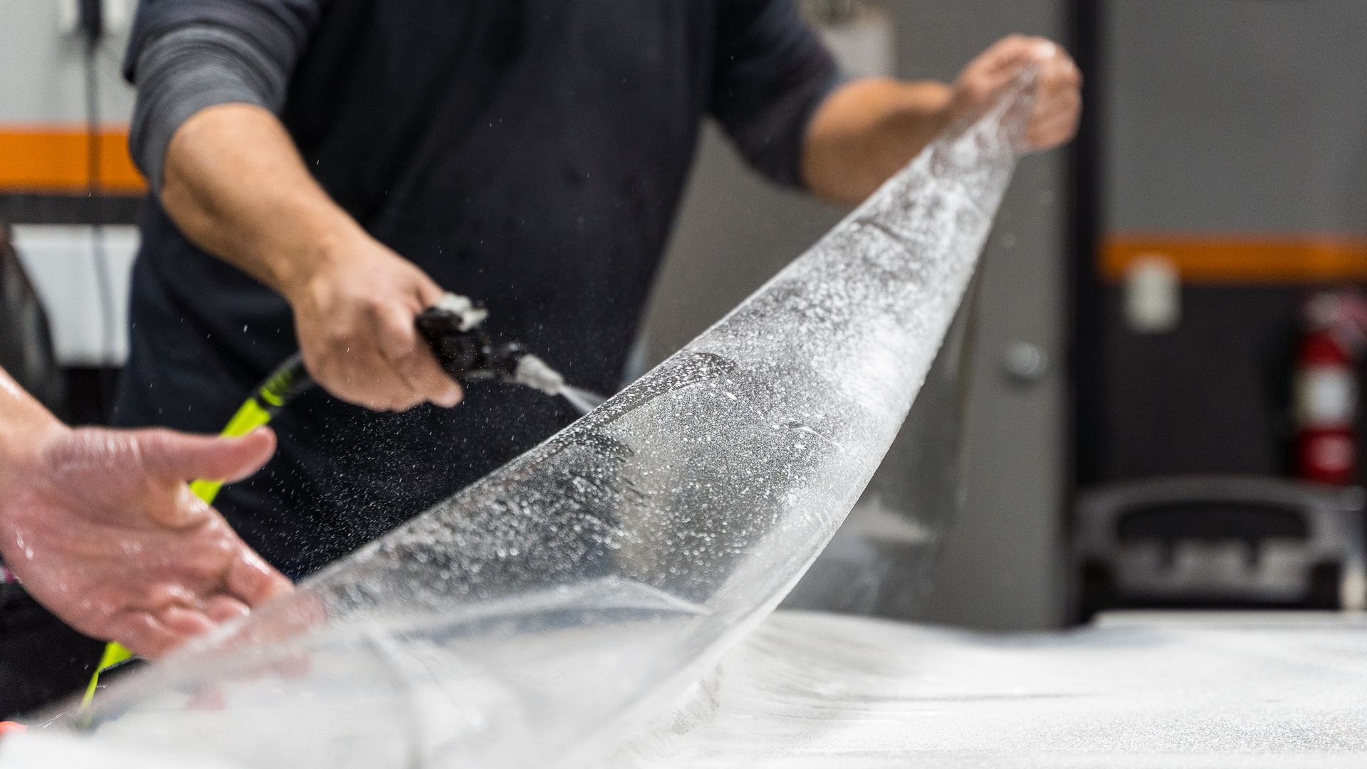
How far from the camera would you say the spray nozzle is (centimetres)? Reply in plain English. Close to 103.9 centimeters.
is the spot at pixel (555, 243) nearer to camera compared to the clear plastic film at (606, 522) No
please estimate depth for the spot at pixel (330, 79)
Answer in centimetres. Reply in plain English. Roughly 116.2 centimeters from the viewpoint.
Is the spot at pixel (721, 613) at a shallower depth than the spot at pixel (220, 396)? Yes
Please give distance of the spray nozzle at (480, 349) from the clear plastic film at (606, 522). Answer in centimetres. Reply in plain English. Approximately 20.1 centimeters.
